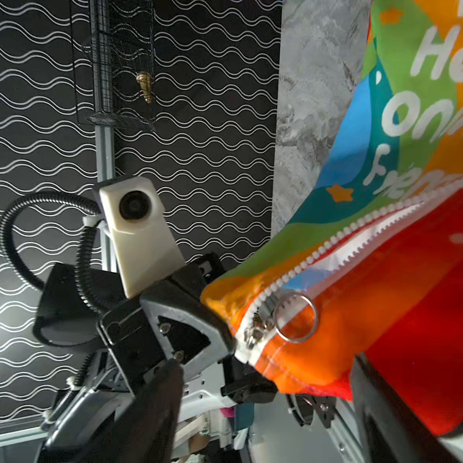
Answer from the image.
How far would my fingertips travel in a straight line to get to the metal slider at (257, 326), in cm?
3 centimetres
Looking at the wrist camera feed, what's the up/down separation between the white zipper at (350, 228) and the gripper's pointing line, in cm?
up 3 centimetres
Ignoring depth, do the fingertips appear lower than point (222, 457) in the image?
no
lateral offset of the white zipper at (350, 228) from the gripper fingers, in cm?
right 4 centimetres
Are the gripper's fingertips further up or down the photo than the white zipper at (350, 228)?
down
